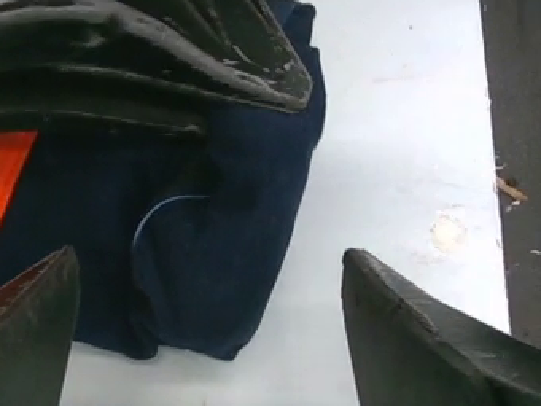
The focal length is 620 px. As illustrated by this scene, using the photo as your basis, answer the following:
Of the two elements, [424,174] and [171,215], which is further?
[424,174]

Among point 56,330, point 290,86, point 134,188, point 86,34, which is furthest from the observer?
point 134,188

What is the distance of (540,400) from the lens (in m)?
0.07

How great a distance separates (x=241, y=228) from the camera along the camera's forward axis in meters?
0.17

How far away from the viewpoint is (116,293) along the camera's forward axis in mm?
186

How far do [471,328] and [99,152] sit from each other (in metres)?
0.13

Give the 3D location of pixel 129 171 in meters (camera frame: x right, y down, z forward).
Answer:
(-0.043, -0.010, 0.188)

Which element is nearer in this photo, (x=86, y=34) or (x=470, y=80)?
(x=86, y=34)

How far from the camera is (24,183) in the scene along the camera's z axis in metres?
0.19

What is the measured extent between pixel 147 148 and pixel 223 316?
0.187 feet

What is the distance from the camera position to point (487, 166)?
199 millimetres

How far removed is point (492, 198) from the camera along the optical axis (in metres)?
0.20

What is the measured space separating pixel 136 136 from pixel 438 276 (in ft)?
0.34

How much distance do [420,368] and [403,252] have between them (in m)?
0.10

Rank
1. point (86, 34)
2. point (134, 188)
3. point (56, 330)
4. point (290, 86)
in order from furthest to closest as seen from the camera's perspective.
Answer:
1. point (134, 188)
2. point (290, 86)
3. point (56, 330)
4. point (86, 34)

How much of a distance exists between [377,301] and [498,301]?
0.286 feet

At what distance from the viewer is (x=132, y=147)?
18.9cm

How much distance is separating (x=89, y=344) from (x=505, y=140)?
15.3 cm

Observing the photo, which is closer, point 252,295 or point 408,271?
point 252,295

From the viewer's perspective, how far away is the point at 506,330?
0.627ft

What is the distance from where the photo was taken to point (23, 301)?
0.11m

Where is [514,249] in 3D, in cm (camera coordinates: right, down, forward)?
(7.9, 1.5, 20.9)

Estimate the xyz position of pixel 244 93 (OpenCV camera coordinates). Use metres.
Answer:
(-0.006, -0.026, 0.146)
